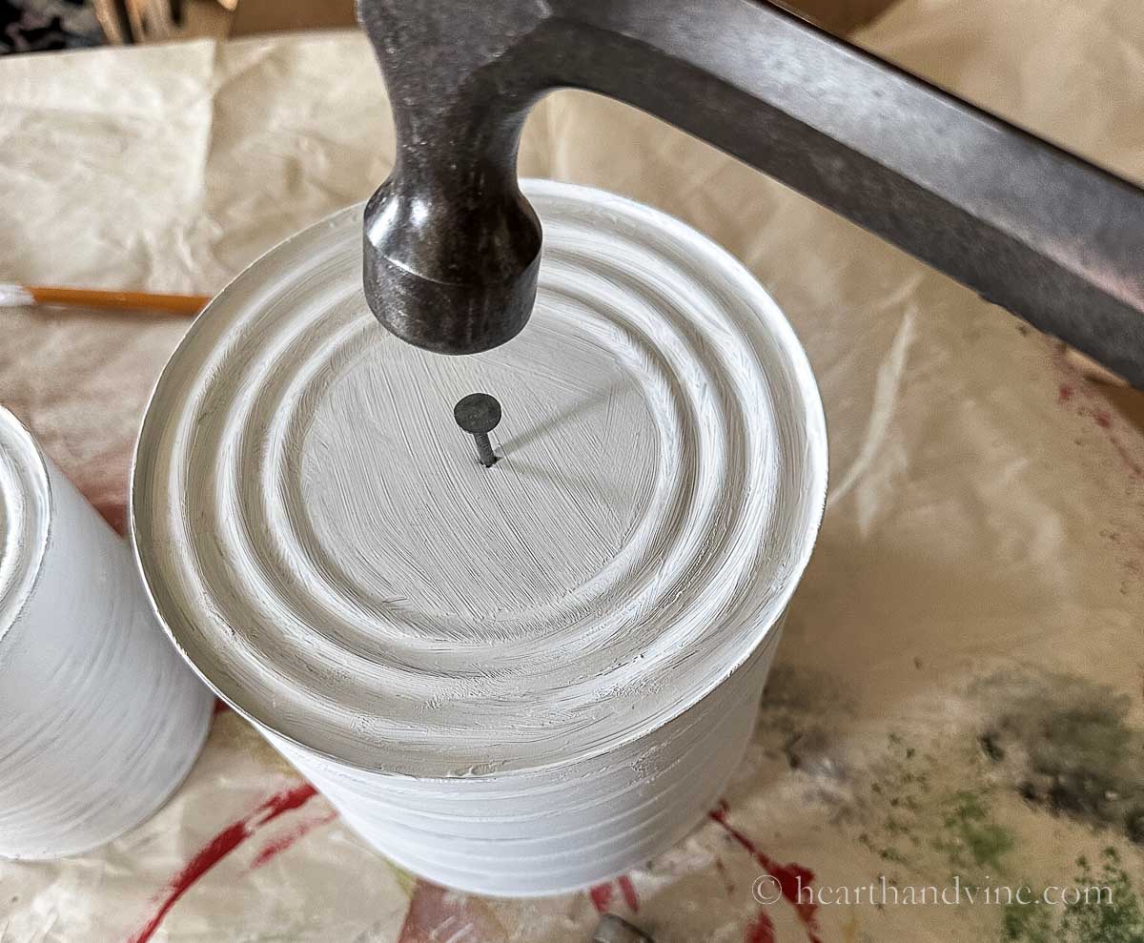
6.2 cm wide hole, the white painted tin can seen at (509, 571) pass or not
no
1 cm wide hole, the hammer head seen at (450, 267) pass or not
no
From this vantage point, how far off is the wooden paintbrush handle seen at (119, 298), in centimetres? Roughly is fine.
34 cm or so.
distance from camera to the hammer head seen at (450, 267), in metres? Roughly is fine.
Estimated at 0.21 m.
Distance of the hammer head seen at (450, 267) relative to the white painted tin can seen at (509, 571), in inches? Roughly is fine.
2 in or so.
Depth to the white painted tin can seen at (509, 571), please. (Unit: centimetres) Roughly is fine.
About 24 cm.
